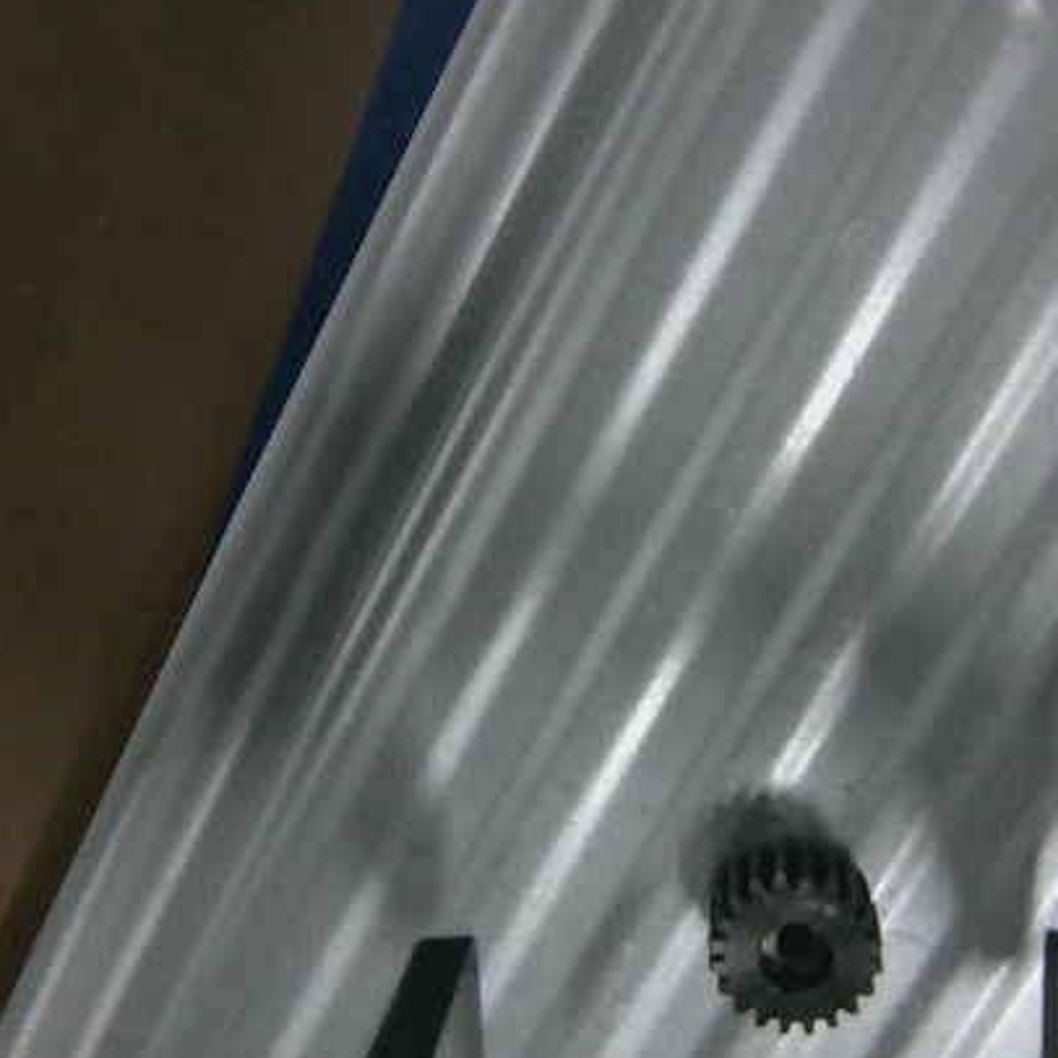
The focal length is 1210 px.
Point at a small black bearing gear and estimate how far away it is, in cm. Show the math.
Position in the image: (793, 913)
Edge pixels: (792, 1024), (799, 839)
Size in pixels = sqrt((799 - 792)**2 + (1024 - 839)**2) = 185 px
Physical size ~ 2.2 cm
Distance = focal length * physical size / size in pixels = 1210 * 2.2 / 185 = 14.4 cm
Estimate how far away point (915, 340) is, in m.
0.145
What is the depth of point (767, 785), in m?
0.157
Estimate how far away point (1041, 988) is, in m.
0.160
